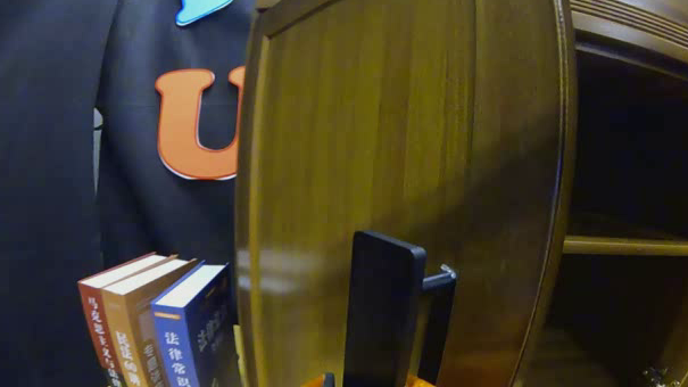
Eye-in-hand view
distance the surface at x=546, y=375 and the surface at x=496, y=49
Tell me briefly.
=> Looks like 22.0 inches.
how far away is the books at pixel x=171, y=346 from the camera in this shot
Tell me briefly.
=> The depth is 13.7 inches.
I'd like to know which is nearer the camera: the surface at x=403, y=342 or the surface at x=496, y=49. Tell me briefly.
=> That's the surface at x=403, y=342.
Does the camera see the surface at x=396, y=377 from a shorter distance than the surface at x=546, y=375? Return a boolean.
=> True
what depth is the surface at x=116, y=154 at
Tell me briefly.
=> Estimated at 31.0 inches.
